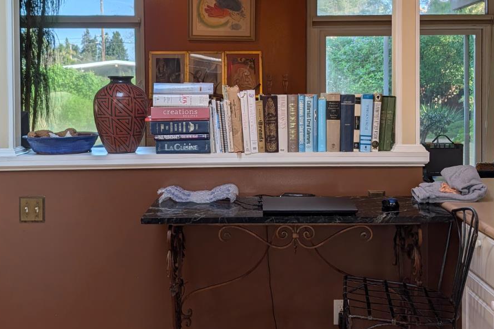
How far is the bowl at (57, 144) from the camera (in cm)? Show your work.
Opposite edges: (25, 141), (98, 136)
Physical size ≈ 33.3 cm
Size in the image = √((98 − 25)² + (141 − 136)²) = 73 px
Focal length ≈ 580 px
Distance from the camera = focal length × physical size ÷ size in the image = 580 × 33.3 ÷ 73 = 264.6 cm
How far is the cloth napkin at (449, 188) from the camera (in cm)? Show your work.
Opposite edges: (411, 189), (486, 186)
Physical size ≈ 32.2 cm
Size in the image = √((486 − 411)² + (189 − 186)²) = 75 px
Distance from the camera = focal length × physical size ÷ size in the image = 580 × 32.2 ÷ 75 = 249.0 cm
